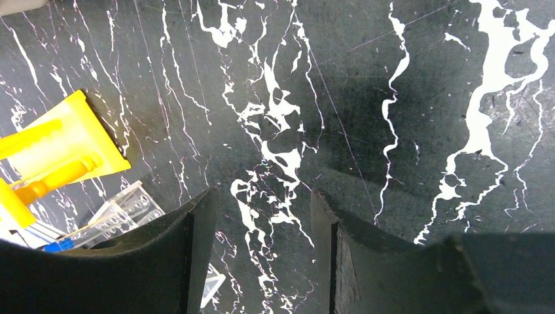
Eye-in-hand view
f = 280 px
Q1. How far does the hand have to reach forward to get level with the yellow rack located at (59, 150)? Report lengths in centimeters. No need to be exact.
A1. 11

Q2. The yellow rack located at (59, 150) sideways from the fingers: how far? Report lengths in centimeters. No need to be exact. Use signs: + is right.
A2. -21

